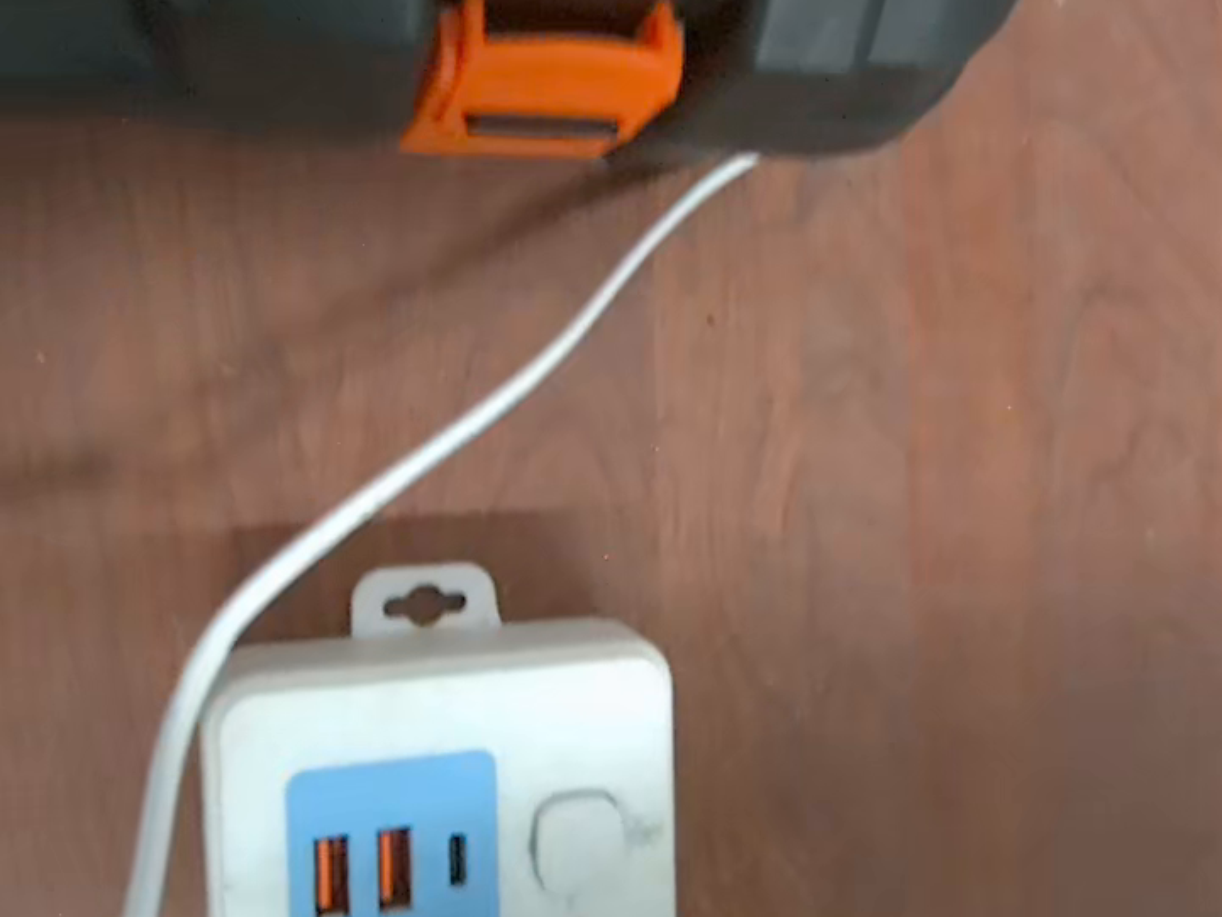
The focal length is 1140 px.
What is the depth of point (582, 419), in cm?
21.7
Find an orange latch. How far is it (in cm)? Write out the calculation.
Position in the image: (516, 97)
Endpoints: (430, 67), (678, 87)
Span in the image = sqrt((678 - 430)^2 + (87 - 67)^2) = 249 px
Physical span ≈ 3.3 cm
Depth = focal length * physical span / span in the image = 1140 * 3.3 / 249 = 15.1 cm
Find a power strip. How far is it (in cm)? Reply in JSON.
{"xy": [438, 768], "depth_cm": 18.7}
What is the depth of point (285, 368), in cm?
20.0
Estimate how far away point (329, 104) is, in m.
0.15
